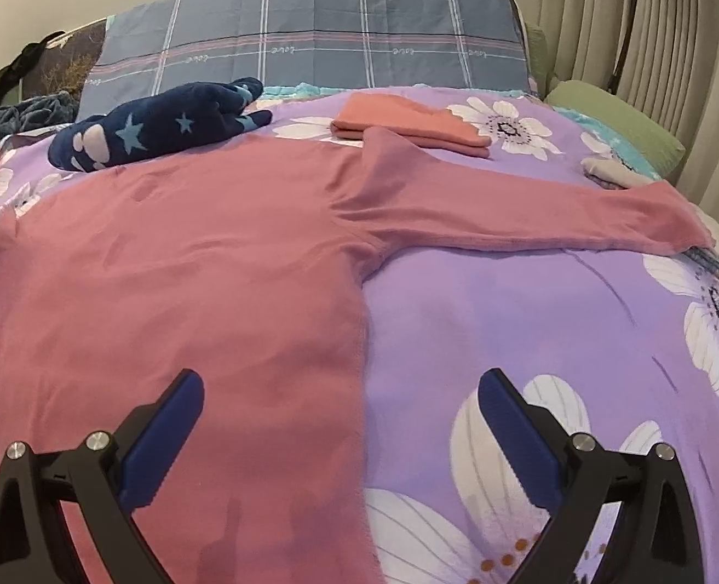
What's the distance between the surface at (247, 544) and the surface at (565, 316)? Measure in cm.
Answer: About 21.7 centimeters apart.
Of the surface at (230, 16) and the surface at (444, 212), is the latter farther from the camera?
Answer: nope
What's the depth to the surface at (535, 269)? Measure in cm.
Answer: Depth: 21.5 centimeters.
Measure the surface at (230, 16) to the surface at (137, 301), straight line. Measure in cm.
Answer: Best guess: 100.1 centimeters.
When you look at this photo, can you tell me which of the two, the surface at (154, 205) or the surface at (137, 301), is positioned farther away from the camera that took it?
Answer: The surface at (154, 205).
